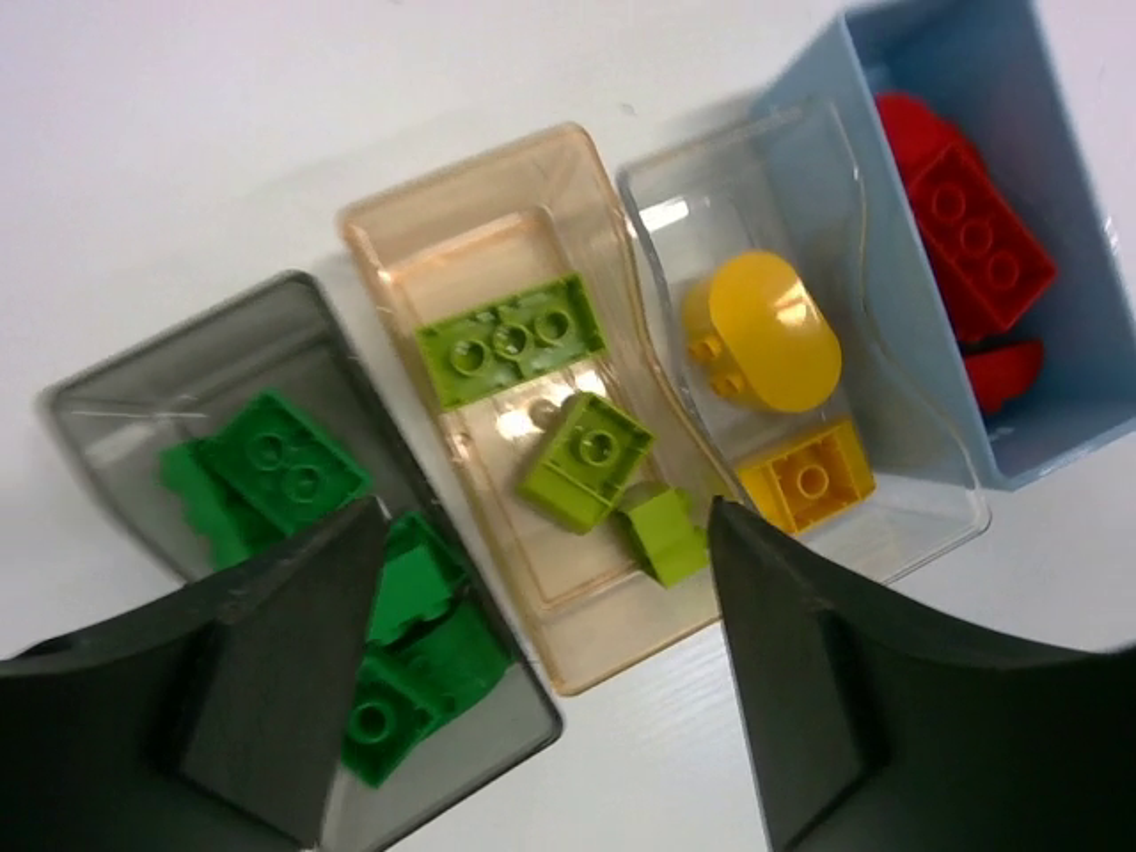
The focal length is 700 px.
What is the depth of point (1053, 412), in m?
0.269
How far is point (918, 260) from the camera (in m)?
0.225
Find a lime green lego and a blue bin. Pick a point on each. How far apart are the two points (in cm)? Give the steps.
Lime green lego: at (519, 338), depth: about 25.2 cm
Blue bin: at (971, 57), depth: about 25.7 cm
Offset in the image plane: about 19.9 cm
Depth offset = 25.7 - 25.2 = 0.5 cm
Total distance = sqrt(offset in the image plane^2 + depth offset^2) = sqrt(19.9^2 + 0.5^2) = 19.9 cm
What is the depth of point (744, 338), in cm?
25.3
